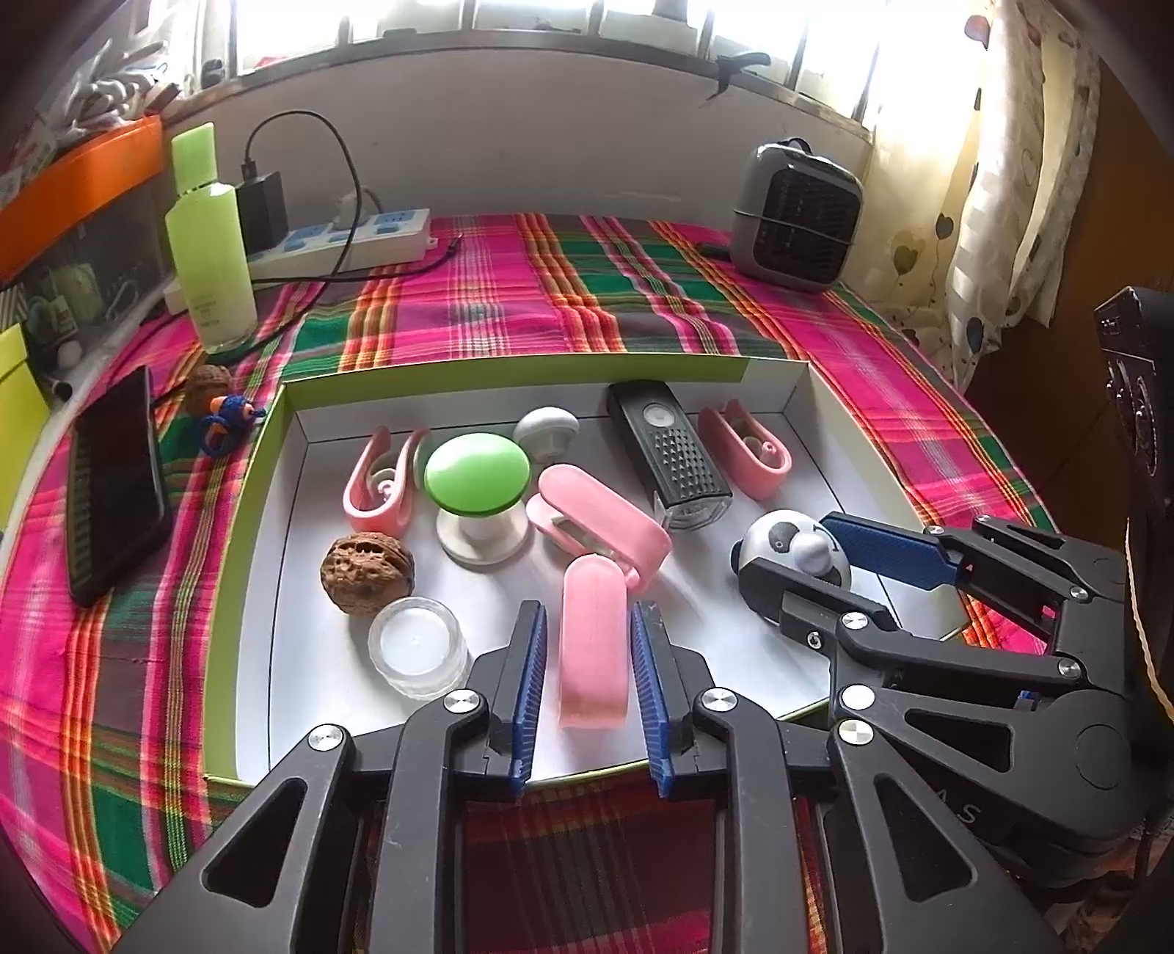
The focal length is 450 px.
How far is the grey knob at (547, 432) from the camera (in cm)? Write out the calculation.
Actual span ≈ 2.2 cm
Opposite edges: (532, 410), (564, 455)
Apparent span = √((564 - 532)² + (455 - 410)²) = 55 px
Distance from the camera = focal length · actual span / apparent span = 450 · 2.2 / 55 = 18.0 cm
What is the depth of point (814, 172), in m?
0.268
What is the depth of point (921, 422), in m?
0.255
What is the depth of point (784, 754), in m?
0.062
